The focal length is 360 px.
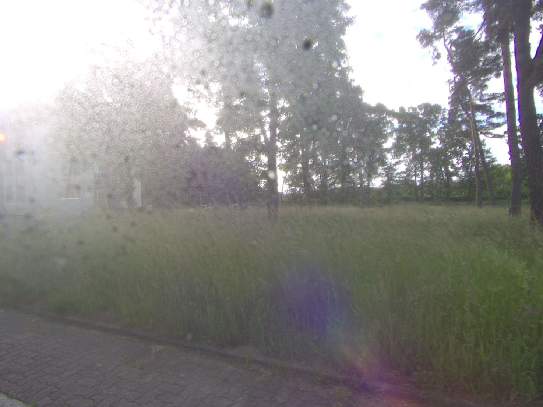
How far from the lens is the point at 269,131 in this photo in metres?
21.6

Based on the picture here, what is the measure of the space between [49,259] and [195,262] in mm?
2478

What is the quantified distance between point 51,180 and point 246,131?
37.5m

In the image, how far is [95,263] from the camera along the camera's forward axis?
5249mm

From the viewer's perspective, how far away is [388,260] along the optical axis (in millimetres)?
3868

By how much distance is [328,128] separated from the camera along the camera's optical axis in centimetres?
1924

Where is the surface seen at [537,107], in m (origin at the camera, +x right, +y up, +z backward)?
(7.22, 2.52, -10.50)

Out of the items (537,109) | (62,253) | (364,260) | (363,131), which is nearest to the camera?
(364,260)

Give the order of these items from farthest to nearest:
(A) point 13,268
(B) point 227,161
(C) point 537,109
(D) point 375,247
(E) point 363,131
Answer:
(E) point 363,131 → (B) point 227,161 → (C) point 537,109 → (A) point 13,268 → (D) point 375,247

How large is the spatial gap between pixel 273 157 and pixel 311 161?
3158cm

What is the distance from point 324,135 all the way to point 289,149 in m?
2.07

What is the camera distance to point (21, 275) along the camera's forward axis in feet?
18.0

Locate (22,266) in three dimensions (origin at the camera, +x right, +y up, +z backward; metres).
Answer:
(-4.14, -1.01, -5.71)

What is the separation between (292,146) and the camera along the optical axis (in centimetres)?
2055

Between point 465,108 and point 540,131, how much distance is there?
483 cm

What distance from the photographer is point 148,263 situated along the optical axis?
4.94 metres

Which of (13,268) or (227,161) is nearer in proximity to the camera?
(13,268)

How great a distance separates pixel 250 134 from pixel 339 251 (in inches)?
777

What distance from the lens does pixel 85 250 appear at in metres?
5.34

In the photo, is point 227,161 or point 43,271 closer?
point 43,271

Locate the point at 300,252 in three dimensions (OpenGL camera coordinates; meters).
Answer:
(0.31, -0.50, -3.87)

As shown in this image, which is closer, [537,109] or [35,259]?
[35,259]

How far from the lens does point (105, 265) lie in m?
4.78
